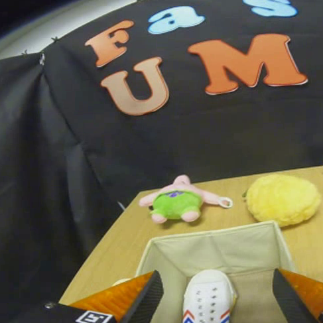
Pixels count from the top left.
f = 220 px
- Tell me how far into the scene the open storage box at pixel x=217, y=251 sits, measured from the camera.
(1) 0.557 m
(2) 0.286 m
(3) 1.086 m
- (2)
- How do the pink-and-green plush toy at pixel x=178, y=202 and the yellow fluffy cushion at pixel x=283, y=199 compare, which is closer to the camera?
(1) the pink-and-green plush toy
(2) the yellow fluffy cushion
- (2)
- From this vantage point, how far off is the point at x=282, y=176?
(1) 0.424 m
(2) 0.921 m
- (1)
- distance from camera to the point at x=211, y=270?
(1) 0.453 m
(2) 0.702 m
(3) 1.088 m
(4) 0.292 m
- (4)
